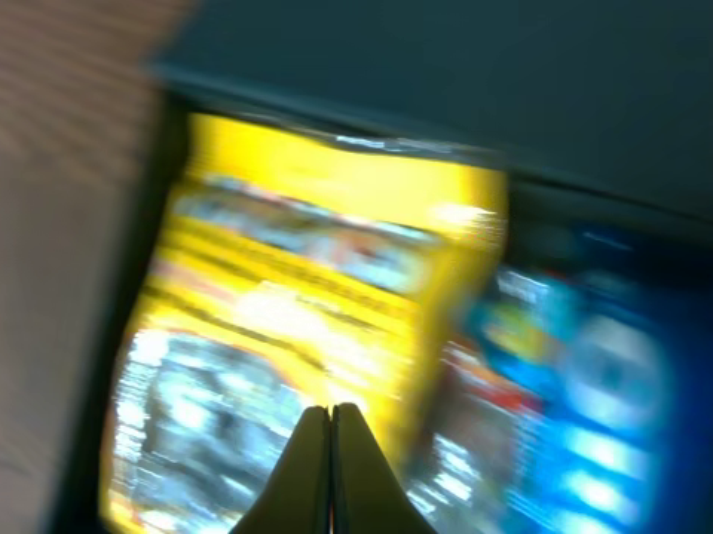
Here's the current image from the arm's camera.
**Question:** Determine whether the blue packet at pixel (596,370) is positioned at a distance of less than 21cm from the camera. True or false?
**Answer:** true

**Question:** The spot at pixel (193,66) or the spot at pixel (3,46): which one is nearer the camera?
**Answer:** the spot at pixel (193,66)

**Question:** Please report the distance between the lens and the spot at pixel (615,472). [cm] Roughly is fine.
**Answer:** 14cm

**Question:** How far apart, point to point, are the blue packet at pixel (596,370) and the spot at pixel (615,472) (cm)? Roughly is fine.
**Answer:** 3cm

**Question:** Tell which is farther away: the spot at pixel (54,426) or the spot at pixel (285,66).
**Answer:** the spot at pixel (54,426)

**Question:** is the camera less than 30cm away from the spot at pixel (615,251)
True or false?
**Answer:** true

